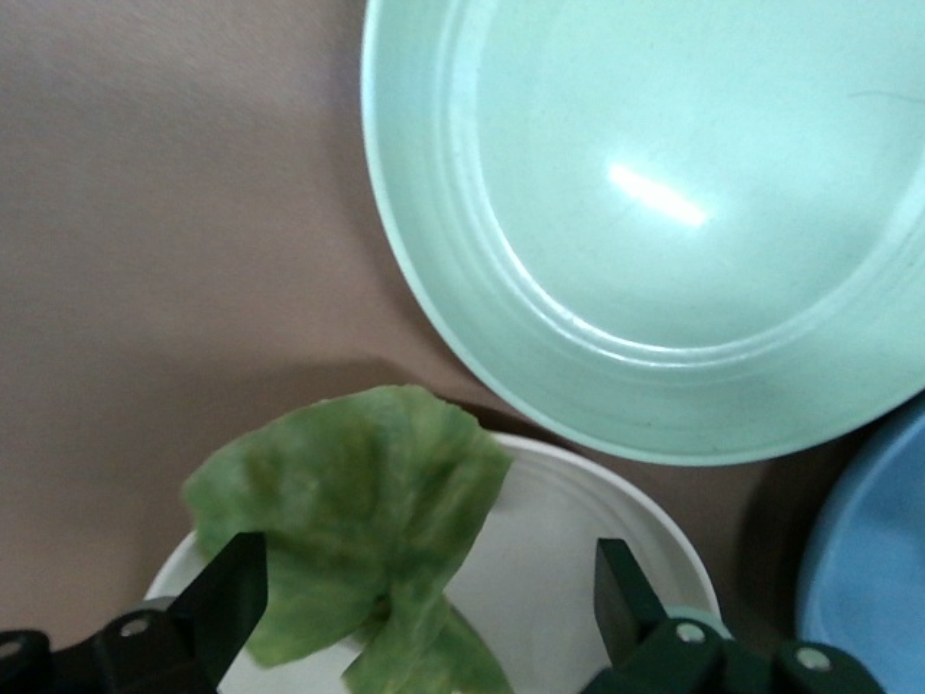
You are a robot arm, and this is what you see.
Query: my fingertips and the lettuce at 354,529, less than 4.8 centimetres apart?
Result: Yes.
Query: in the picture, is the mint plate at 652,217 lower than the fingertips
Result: No.
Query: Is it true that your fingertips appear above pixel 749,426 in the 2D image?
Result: No.
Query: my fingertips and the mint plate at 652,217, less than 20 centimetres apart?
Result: Yes.
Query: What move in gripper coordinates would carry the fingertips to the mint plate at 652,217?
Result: Right 6.5 centimetres, up 10.2 centimetres, forward 1.1 centimetres.
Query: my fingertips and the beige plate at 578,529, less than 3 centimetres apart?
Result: No.
